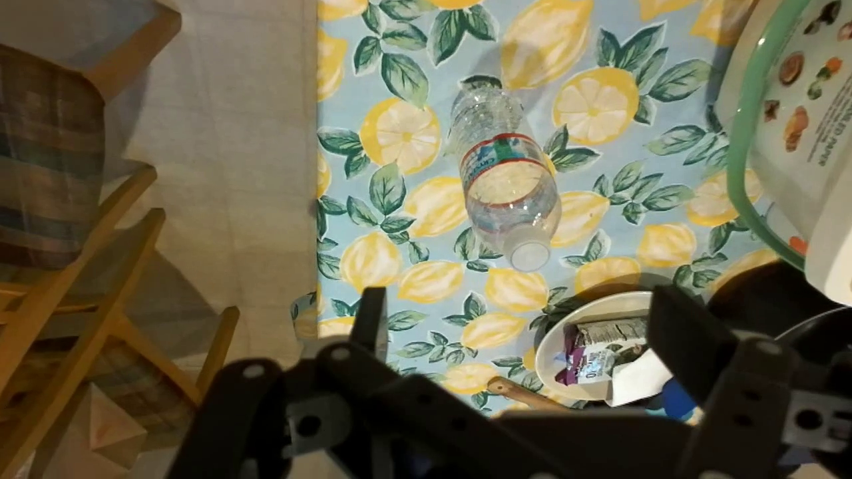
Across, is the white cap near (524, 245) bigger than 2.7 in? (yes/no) no
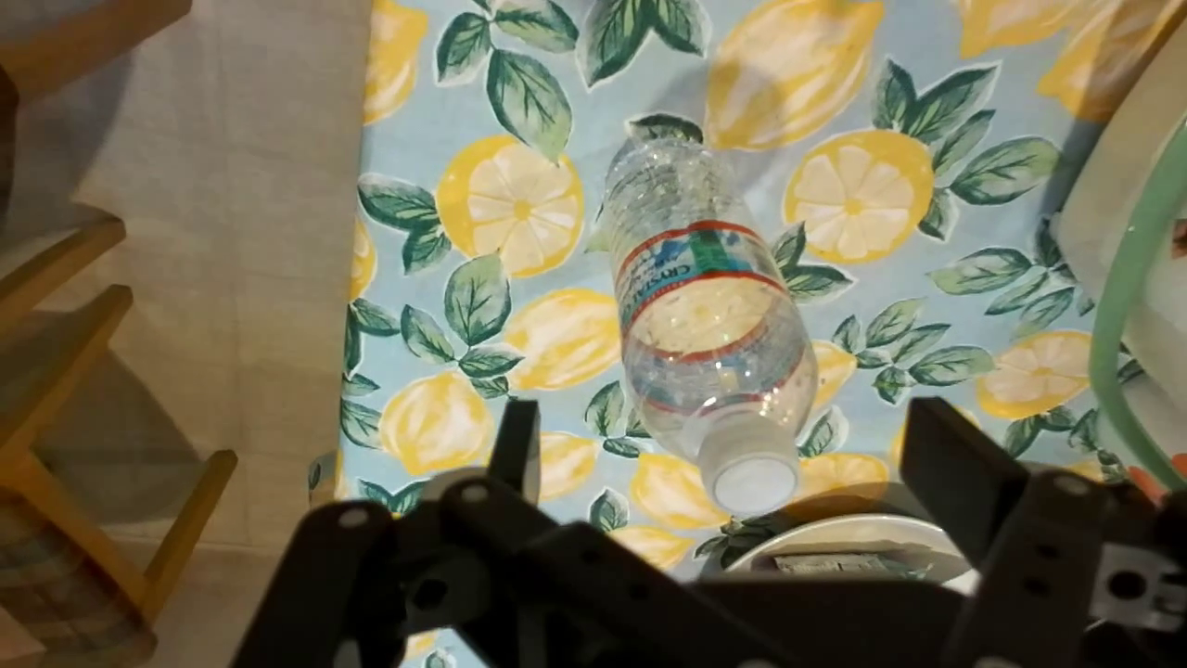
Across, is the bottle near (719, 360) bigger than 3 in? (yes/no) no
